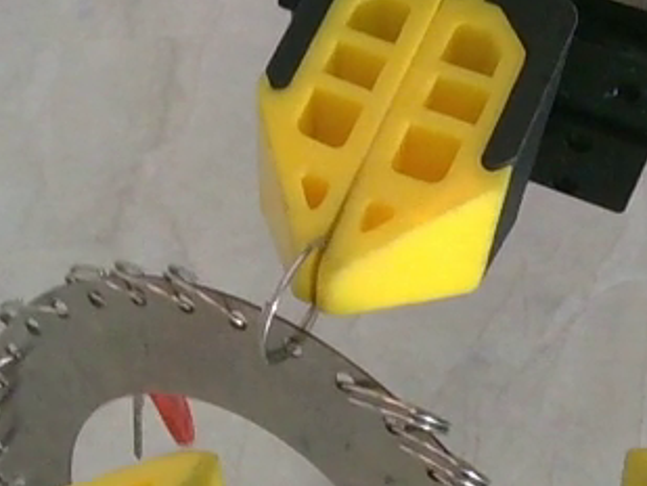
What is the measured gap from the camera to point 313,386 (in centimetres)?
13.9

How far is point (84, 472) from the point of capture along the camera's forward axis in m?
0.339

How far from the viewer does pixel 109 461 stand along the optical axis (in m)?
0.343

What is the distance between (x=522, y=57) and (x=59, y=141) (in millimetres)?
339

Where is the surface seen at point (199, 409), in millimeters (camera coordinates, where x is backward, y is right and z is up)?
(-359, -51, -69)

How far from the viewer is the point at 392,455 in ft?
0.453

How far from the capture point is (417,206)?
0.141 meters

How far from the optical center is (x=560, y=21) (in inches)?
5.88

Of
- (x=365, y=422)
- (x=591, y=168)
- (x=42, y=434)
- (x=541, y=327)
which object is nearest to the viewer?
(x=365, y=422)

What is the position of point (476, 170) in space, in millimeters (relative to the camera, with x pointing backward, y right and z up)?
(-142, 27, 13)

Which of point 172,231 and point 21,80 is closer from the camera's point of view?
point 172,231

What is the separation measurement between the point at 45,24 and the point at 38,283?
7.20 inches

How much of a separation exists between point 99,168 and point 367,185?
313 mm

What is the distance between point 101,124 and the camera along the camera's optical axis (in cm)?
44.9

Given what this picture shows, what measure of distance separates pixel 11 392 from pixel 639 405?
0.301m

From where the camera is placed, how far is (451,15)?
0.501 feet

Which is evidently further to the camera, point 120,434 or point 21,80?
point 21,80

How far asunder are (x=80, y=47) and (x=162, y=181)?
11.3cm

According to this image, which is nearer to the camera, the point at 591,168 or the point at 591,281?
the point at 591,168

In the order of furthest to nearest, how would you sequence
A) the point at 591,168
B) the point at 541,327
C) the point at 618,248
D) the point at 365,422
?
1. the point at 618,248
2. the point at 541,327
3. the point at 591,168
4. the point at 365,422

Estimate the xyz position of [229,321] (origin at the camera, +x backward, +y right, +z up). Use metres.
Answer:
(-0.140, -0.015, -0.013)

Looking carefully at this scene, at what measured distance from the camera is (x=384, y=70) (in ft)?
0.493

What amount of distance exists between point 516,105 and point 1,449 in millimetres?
121
